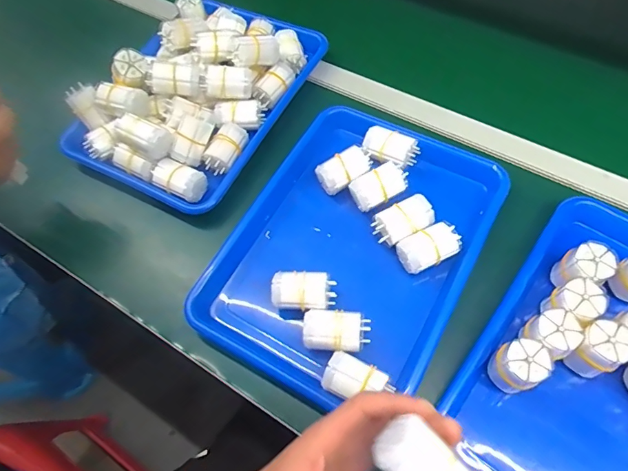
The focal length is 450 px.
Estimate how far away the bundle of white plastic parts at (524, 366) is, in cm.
40.6
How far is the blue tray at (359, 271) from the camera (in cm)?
49.9
